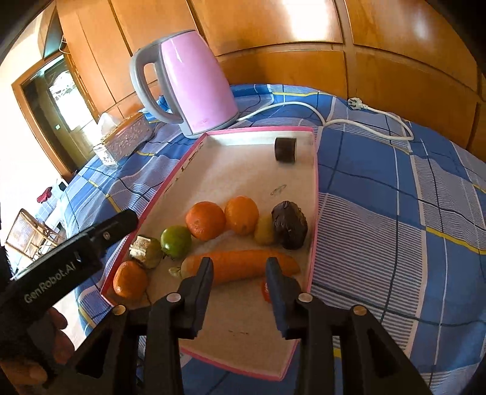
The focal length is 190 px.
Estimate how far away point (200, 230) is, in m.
0.174
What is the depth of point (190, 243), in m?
0.181
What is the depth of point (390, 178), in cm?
18.9
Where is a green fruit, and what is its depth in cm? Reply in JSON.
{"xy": [176, 240], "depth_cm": 17.2}
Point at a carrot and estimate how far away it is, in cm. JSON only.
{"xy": [231, 265], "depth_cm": 14.5}
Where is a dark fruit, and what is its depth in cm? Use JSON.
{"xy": [287, 217], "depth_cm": 14.7}
